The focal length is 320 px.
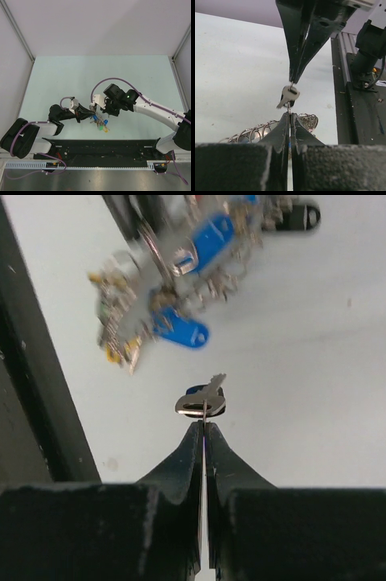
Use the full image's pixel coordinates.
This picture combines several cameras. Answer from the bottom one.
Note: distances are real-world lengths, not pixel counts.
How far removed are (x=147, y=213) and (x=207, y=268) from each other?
0.159 m

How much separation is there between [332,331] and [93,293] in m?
0.205

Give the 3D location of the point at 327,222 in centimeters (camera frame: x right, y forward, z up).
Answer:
(10.5, 24.0, 12.9)

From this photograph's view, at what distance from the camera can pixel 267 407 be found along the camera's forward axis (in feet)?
0.979

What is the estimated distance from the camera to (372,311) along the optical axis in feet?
0.879

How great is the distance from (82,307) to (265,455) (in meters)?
0.220

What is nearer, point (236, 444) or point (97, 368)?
point (97, 368)

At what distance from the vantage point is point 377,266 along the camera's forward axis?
0.254 metres

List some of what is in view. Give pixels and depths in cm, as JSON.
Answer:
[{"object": "black-headed key", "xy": [293, 215], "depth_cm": 23.2}, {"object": "small silver key", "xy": [201, 402], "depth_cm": 17.4}]

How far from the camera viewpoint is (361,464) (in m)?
0.328

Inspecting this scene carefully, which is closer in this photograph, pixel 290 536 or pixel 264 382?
pixel 290 536

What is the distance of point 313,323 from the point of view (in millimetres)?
270

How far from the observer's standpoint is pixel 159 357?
10.82 inches

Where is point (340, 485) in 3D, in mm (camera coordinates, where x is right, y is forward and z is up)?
(163, 338, -108)

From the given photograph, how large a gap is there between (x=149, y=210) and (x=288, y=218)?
7.01 inches

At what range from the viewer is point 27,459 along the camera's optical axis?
0.987ft

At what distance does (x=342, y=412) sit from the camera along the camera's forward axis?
0.304 meters

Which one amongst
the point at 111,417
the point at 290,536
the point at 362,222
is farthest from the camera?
the point at 111,417
